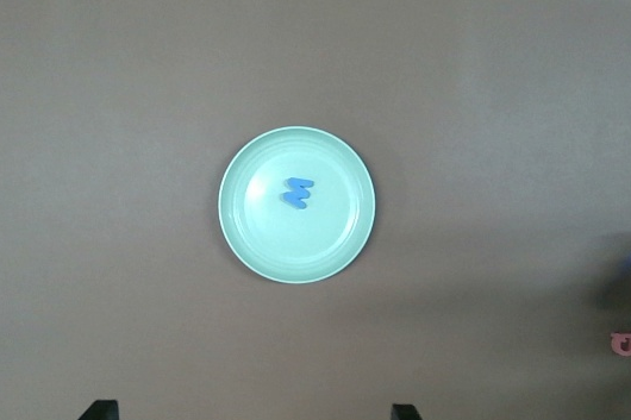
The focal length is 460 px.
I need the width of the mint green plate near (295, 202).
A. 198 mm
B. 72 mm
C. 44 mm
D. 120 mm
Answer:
A. 198 mm
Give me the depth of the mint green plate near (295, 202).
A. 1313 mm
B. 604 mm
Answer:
B. 604 mm
